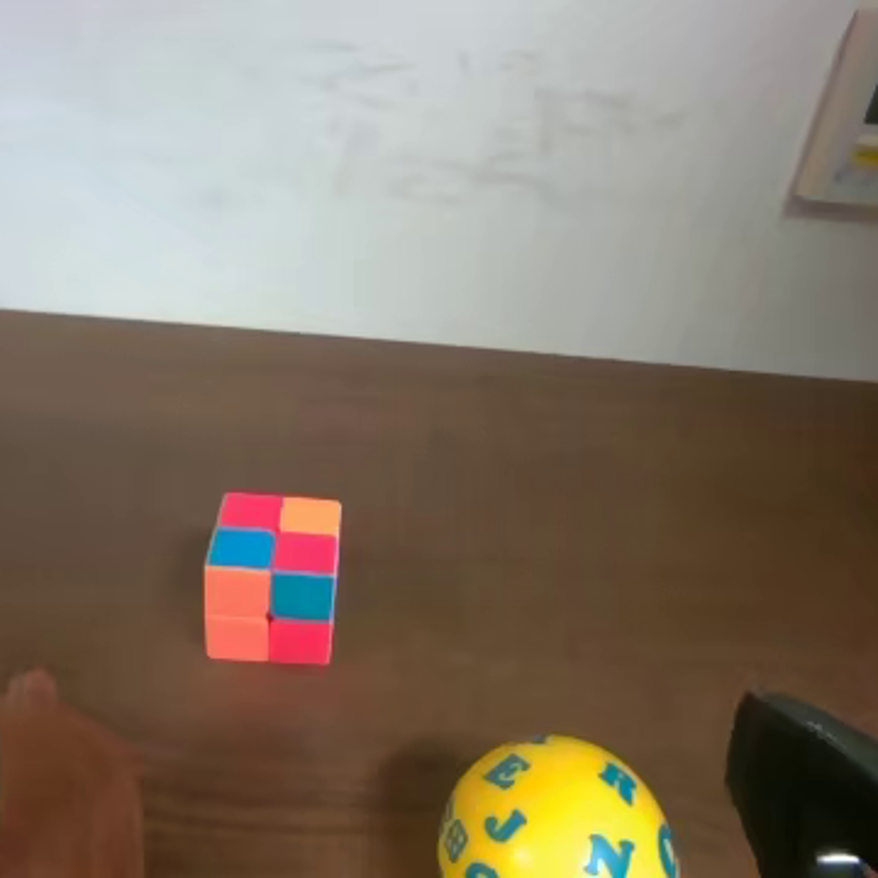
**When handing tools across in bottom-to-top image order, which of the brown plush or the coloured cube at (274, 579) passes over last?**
The coloured cube.

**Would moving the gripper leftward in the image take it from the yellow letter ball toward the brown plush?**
Yes.

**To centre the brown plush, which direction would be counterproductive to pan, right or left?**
Right.

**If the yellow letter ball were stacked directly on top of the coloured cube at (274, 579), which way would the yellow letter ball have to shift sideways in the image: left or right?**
Left.

